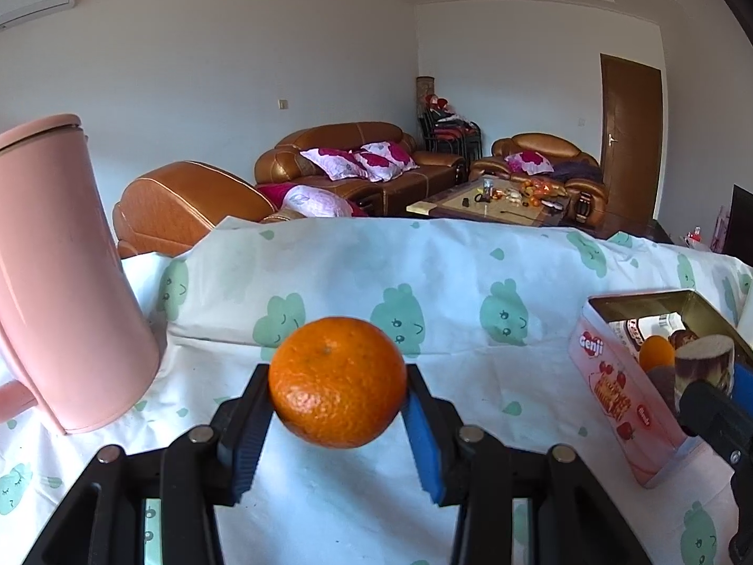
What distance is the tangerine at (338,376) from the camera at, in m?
It's roughly 0.093 m from the lens.
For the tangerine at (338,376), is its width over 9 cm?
no
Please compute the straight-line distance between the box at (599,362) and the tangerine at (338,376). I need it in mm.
Roughly 204 mm in a straight line.
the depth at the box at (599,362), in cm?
It's roughly 17.0 cm from the lens.
